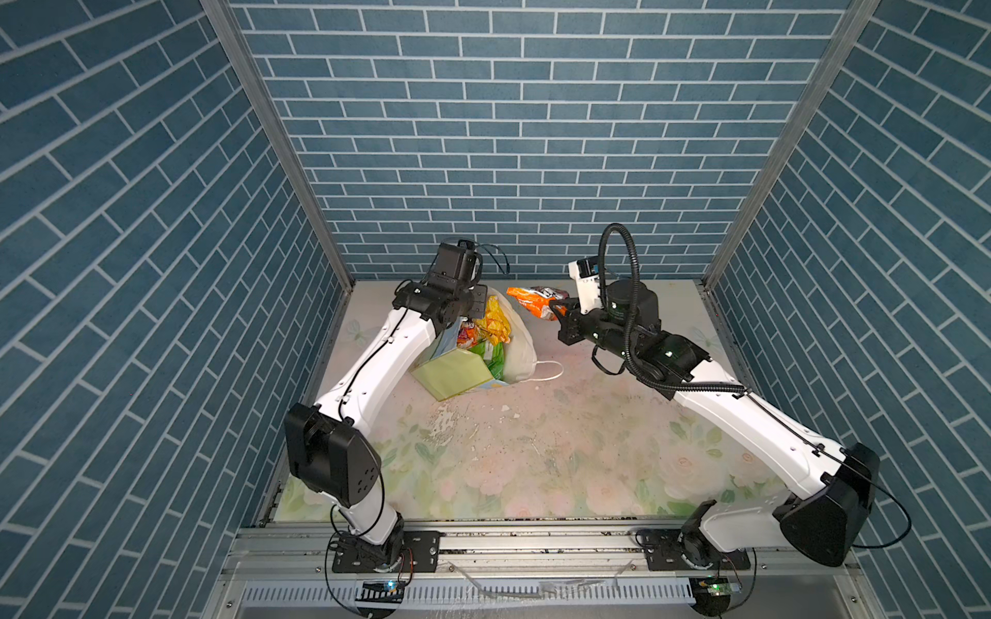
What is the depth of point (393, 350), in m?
0.511
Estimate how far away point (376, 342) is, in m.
0.516
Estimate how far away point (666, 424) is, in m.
0.932
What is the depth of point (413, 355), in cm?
54.3
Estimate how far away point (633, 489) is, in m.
0.834
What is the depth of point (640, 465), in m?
0.866
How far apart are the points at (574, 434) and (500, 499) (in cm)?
22.8
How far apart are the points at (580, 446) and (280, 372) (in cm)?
74.9
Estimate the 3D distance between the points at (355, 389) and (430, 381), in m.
0.452
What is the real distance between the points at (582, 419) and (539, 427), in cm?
10.9
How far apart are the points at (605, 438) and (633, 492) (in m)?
0.129
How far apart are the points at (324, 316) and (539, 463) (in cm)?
77.6
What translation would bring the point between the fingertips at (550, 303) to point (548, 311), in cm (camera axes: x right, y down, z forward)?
-0.4, 1.7, 0.3
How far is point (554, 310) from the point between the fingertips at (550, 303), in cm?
1.9
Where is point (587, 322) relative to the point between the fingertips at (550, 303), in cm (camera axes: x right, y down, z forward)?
5.2, 3.5, -9.9
